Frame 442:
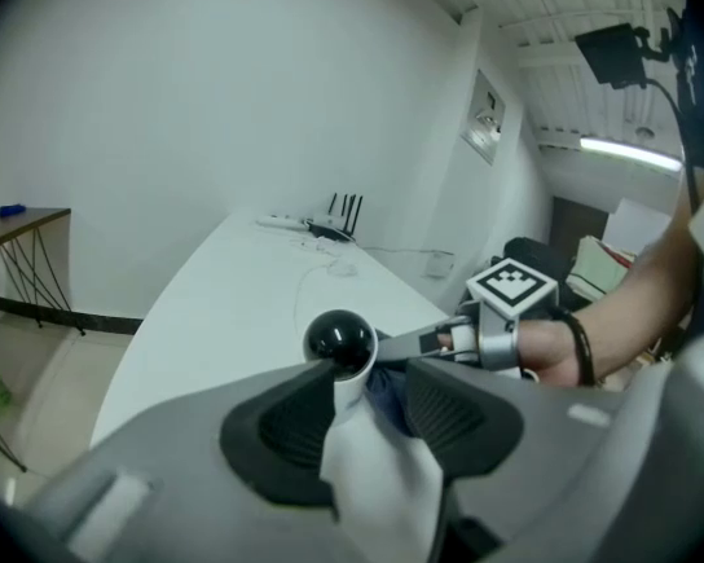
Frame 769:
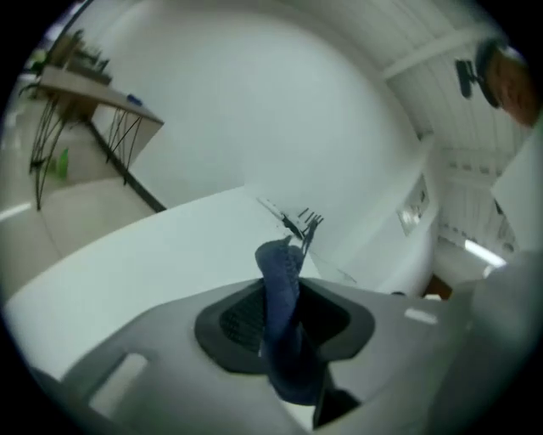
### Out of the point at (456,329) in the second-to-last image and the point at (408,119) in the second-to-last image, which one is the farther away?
The point at (408,119) in the second-to-last image.

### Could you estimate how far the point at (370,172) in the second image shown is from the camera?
102.1 centimeters.

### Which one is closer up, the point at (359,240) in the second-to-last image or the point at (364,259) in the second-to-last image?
The point at (364,259) in the second-to-last image.

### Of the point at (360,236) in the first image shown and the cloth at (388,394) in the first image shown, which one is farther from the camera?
The point at (360,236) in the first image shown.

